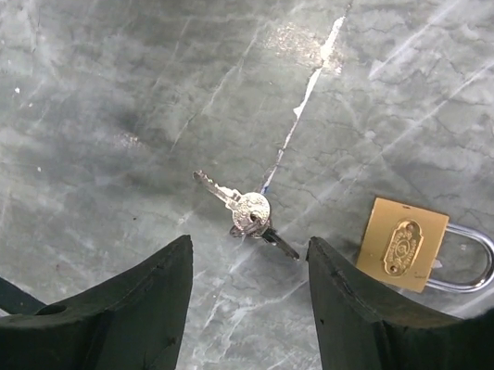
Q: From the camera's view, the space between the small metal key at <251, 210> and the brass padlock lies on which side of the small metal key at <251, 210>, left or right?
A: right
Q: Would tapping the brass padlock from the right move it closer to the middle of the image?
A: yes
